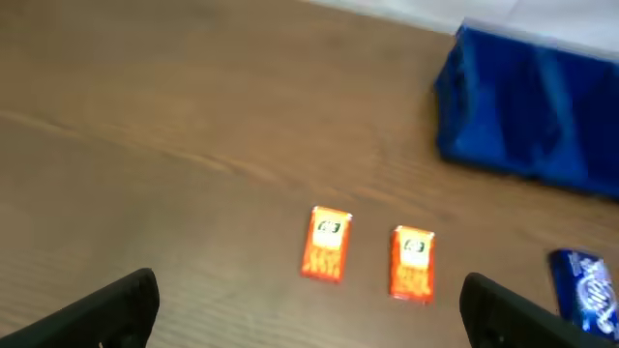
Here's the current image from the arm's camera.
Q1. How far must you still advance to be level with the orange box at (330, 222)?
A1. about 0.179 metres

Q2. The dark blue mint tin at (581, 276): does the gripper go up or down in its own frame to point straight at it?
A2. down

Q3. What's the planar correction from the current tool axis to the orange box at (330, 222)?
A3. 0.015 metres right / 0.101 metres down

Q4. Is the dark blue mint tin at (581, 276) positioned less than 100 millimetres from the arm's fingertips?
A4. no

